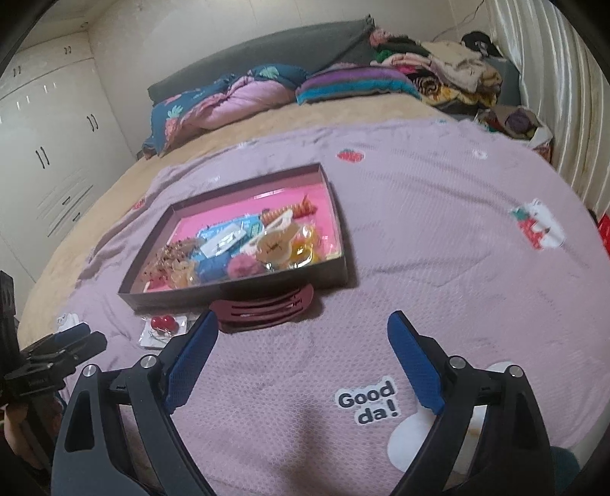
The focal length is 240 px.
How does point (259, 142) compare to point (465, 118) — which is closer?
point (259, 142)

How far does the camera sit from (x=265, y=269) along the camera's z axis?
24.0 centimetres

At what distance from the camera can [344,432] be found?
0.134m

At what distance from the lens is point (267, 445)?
136mm

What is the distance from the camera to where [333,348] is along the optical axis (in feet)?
0.614

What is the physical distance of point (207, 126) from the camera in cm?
113.2

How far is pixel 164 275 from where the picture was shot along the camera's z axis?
0.917 ft

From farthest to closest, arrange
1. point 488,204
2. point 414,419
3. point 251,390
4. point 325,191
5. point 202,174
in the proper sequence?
point 202,174 → point 325,191 → point 488,204 → point 251,390 → point 414,419

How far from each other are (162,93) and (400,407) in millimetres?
2638

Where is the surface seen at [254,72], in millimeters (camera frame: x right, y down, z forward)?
(-293, -1036, 1077)

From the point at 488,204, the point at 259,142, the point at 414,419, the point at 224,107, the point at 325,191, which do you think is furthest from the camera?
the point at 224,107

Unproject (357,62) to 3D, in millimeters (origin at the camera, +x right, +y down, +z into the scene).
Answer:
(431, -1525, 1449)

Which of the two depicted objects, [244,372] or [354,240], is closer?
[244,372]

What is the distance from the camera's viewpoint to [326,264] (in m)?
0.211

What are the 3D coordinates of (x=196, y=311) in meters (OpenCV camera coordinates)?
(-0.125, 0.073, 0.244)

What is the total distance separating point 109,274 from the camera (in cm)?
36.1

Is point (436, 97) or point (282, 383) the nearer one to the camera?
point (282, 383)

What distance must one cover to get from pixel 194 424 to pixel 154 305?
0.529ft

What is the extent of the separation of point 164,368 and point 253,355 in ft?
0.475

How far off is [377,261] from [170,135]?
4.549 feet

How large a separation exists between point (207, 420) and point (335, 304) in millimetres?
165

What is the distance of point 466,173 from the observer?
1.018ft

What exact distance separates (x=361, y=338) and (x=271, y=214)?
0.679 feet
